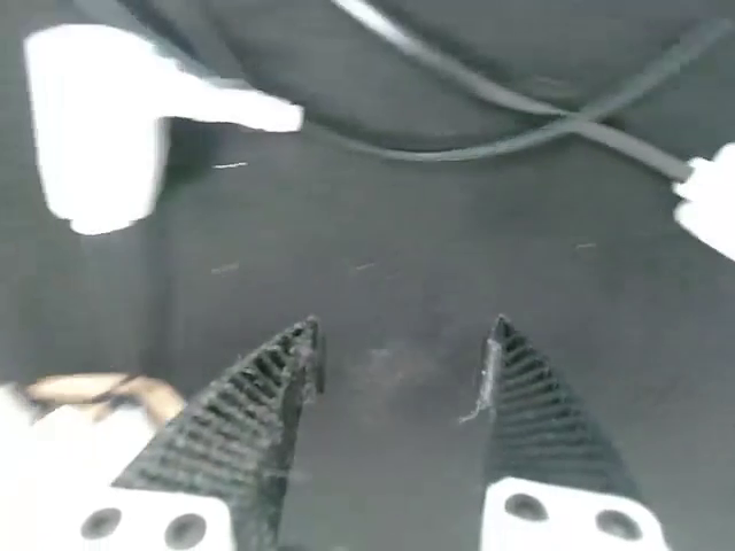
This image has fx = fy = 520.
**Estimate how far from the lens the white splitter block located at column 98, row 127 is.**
Roughly 6.1in.

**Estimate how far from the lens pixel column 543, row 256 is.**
Roughly 7.1in.

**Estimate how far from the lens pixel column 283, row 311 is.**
Roughly 7.4in.

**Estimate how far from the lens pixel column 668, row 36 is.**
Roughly 5.7in.

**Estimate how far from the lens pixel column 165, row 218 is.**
Roughly 6.9in.

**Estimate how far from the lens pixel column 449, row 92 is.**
Roughly 6.0in.

